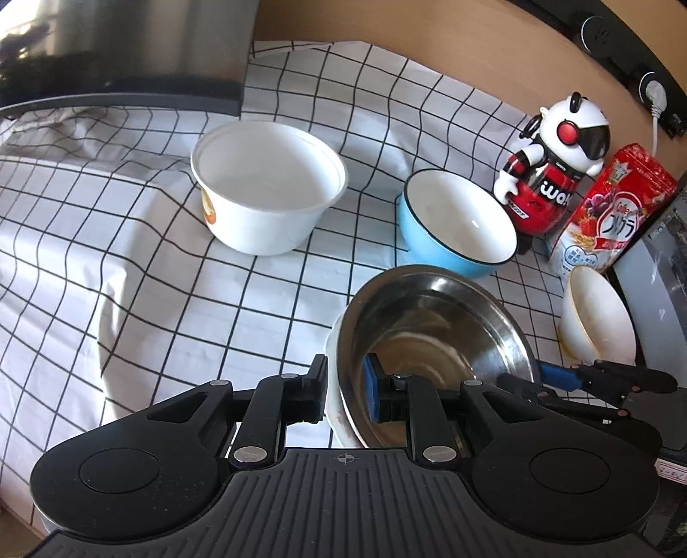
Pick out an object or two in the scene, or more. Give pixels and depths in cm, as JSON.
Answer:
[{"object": "blue bowl", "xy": [455, 223], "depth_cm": 36.7}, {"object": "tabletop", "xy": [129, 275], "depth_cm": 23.0}, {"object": "white paper bowl", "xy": [269, 198], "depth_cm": 35.8}]

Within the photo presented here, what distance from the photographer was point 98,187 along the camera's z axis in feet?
0.815

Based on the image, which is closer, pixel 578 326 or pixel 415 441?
pixel 415 441

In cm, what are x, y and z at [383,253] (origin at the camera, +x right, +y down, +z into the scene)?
(4.2, -3.3, 35.4)

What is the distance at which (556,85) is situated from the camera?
0.311 meters

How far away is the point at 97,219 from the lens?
0.773 feet

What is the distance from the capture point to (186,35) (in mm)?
222

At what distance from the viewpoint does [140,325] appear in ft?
0.757

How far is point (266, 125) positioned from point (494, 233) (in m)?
0.285

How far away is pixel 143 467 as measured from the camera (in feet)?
0.157

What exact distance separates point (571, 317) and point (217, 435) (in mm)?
370

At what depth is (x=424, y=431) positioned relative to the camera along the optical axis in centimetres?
6.9

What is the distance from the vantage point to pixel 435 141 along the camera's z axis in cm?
39.3

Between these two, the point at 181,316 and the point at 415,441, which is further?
the point at 181,316

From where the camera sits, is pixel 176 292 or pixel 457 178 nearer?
pixel 176 292

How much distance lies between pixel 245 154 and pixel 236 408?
11.79 inches

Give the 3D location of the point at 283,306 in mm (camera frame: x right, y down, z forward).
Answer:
(-55, 21, 285)

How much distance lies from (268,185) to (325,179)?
0.271 feet
